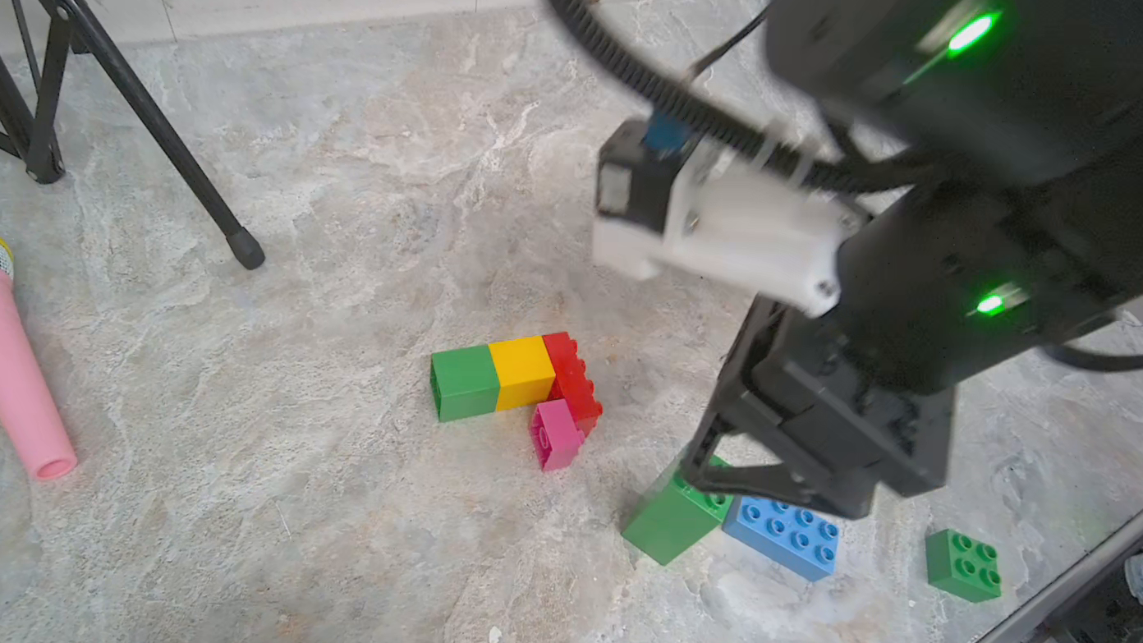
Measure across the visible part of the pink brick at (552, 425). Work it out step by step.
Real size: about 4.0 cm
Edge pixels: (544, 402), (567, 465)
Size in the image = sqrt((567 - 544)^2 + (465 - 402)^2) = 67 px
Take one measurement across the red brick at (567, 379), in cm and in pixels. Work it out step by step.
Real size: about 6.7 cm
Edge pixels: (549, 334), (589, 433)
Size in the image = sqrt((589 - 549)^2 + (433 - 334)^2) = 107 px
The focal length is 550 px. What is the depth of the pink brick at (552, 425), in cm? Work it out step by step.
Distance from the camera = focal length * real size / size in the image = 550 * 4.0 / 67 = 32.8 cm
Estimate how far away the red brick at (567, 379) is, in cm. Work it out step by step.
Distance from the camera = focal length * real size / size in the image = 550 * 6.7 / 107 = 34.4 cm
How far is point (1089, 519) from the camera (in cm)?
39.6
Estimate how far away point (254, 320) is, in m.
0.37
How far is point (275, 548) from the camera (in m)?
0.30
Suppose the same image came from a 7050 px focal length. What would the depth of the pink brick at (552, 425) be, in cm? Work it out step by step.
Distance from the camera = focal length * real size / size in the image = 7050 * 4.0 / 67 = 420.9 cm
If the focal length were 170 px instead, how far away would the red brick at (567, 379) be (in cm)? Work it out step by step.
Distance from the camera = focal length * real size / size in the image = 170 * 6.7 / 107 = 10.6 cm
